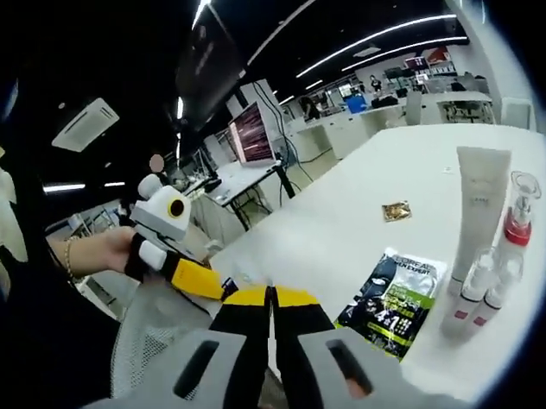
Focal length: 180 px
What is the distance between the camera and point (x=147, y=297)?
Its depth is about 19.9cm.
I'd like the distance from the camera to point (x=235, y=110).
I'd estimate 456.8cm.
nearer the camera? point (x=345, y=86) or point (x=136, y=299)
The nearer one is point (x=136, y=299).
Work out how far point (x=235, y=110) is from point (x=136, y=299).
~527.3cm
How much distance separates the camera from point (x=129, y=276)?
18.6cm or so.
